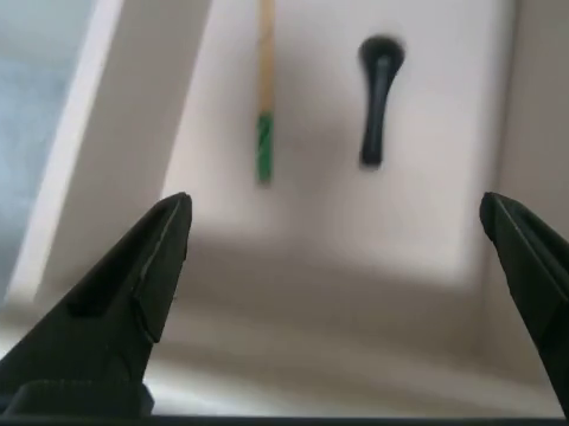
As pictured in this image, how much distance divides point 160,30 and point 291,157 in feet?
0.55

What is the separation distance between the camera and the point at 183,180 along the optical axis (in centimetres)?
41.1

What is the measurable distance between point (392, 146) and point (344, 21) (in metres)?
0.14

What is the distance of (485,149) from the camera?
0.38m

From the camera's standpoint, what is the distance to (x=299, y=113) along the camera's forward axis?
0.42 m

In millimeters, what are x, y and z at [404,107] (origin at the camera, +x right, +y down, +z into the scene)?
(128, -112, 401)

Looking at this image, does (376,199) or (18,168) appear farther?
(18,168)

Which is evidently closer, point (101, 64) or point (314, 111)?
point (101, 64)

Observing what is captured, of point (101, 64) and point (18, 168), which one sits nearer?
point (101, 64)

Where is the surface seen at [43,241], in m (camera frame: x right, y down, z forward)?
(-0.157, 0.019, 0.263)

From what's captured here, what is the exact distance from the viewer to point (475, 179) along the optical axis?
1.255ft

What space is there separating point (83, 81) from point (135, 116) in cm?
6.1

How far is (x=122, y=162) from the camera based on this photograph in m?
0.33

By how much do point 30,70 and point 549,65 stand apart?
32.29 inches

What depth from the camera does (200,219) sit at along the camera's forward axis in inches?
15.95

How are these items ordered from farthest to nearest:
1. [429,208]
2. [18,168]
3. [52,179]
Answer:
[18,168] > [429,208] > [52,179]

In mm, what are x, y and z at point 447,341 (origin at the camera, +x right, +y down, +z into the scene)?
(153, 121, 354)

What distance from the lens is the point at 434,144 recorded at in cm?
39.4

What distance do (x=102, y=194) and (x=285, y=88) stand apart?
0.22 m

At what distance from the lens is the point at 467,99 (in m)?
0.39

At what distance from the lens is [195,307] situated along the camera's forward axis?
1.287 ft

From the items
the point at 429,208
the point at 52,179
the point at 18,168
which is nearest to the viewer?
the point at 52,179

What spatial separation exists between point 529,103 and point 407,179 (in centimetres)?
12.8
